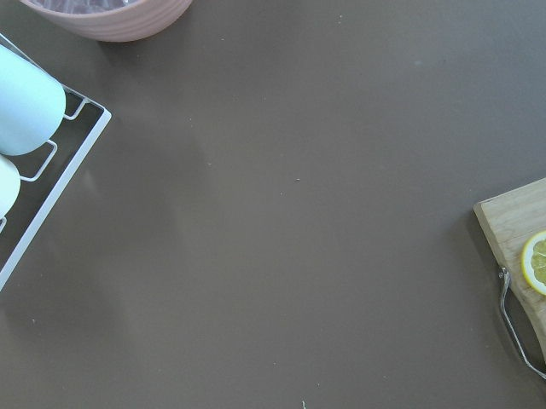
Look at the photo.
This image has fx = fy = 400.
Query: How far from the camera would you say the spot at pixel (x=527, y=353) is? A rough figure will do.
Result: The spot at pixel (x=527, y=353) appears at a camera distance of 35 centimetres.
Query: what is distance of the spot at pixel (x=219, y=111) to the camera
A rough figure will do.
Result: From where the picture was taken, the spot at pixel (x=219, y=111) is about 41 centimetres away.
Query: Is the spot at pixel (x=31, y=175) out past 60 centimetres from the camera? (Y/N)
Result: N
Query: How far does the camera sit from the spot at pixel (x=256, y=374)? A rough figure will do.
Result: The spot at pixel (x=256, y=374) lies at roughly 36 centimetres from the camera.
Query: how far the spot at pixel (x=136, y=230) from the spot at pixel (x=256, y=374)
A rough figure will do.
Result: Straight-line distance, the spot at pixel (x=136, y=230) to the spot at pixel (x=256, y=374): 18 centimetres.
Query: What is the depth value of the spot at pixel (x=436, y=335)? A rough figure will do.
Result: The distance from the camera to the spot at pixel (x=436, y=335) is 36 centimetres.
